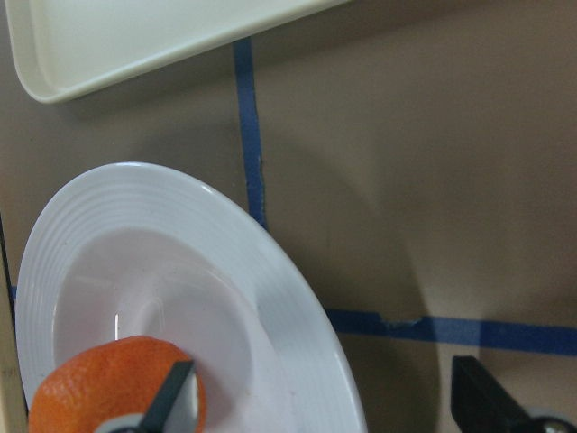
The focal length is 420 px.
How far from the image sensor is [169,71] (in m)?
0.21

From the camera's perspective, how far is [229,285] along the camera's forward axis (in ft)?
0.63

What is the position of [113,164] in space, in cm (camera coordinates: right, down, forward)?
(-8.0, -2.3, 18.9)

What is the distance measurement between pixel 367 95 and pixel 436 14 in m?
0.04

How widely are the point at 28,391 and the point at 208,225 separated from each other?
18.4cm

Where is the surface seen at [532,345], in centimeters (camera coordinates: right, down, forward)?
(8.3, 4.4, 14.3)

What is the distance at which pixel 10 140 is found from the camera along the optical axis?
0.979ft

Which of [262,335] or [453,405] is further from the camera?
[262,335]

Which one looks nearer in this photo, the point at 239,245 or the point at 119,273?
the point at 239,245

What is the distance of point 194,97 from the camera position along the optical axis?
206 mm

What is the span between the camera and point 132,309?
0.782 ft

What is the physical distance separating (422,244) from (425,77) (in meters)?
0.06

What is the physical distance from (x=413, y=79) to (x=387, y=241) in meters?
0.06

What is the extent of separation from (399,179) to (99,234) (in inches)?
5.85

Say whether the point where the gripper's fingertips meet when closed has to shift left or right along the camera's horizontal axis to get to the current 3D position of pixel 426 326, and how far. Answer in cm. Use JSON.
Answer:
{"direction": "right", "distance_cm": 4.0}

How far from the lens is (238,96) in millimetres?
193

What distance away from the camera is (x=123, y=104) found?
0.23 metres

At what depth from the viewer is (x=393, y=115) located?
0.518ft

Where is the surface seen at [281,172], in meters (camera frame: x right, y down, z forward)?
(-0.004, -0.019, 0.186)

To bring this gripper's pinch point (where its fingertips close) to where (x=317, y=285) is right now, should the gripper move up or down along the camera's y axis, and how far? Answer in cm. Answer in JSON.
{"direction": "up", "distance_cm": 2.8}

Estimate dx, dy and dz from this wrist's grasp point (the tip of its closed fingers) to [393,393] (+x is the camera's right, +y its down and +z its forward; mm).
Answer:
(30, 14, 10)

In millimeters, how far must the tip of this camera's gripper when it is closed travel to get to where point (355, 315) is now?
27

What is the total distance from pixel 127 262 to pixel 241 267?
0.09 m

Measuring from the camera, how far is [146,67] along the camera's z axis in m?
0.21

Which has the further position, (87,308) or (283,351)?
(87,308)

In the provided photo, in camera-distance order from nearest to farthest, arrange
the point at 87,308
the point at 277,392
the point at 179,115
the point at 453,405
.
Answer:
the point at 453,405 < the point at 277,392 < the point at 179,115 < the point at 87,308

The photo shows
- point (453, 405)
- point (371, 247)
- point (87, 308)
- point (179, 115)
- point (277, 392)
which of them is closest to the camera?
point (453, 405)
